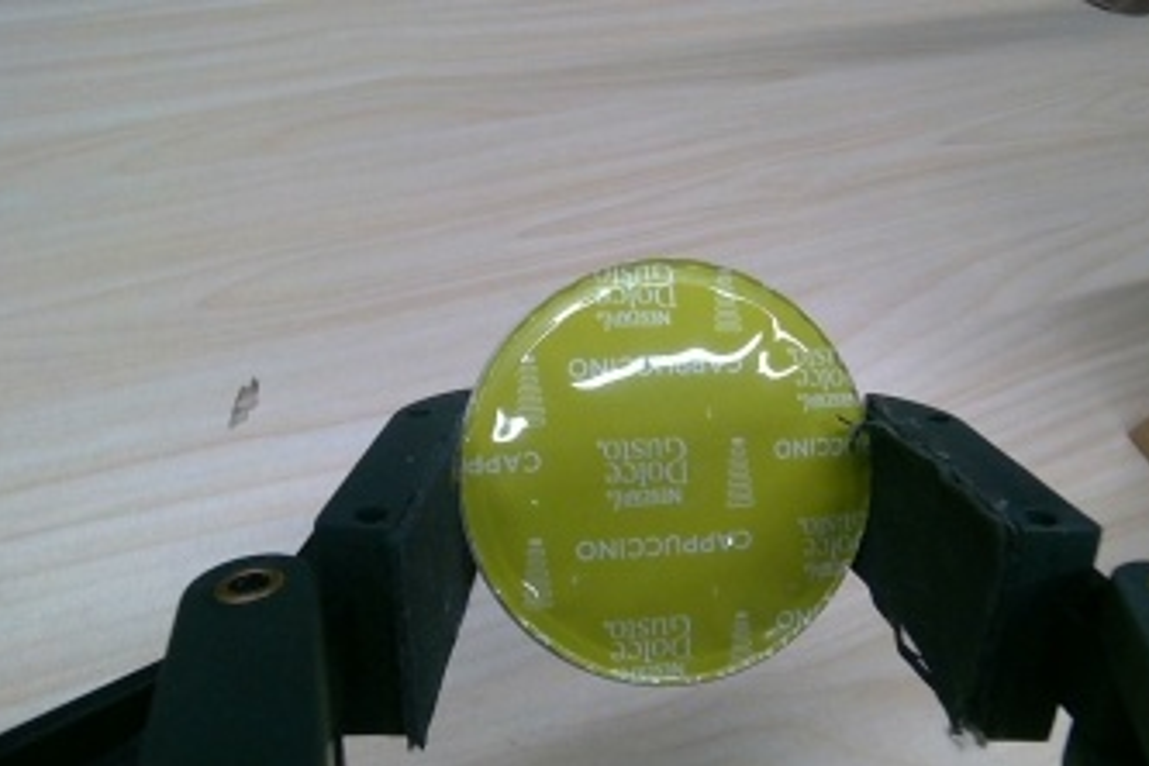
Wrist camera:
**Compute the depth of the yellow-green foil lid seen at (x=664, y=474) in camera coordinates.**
Looks like 3.2in.

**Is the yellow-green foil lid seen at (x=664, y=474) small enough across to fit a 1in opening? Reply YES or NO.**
NO

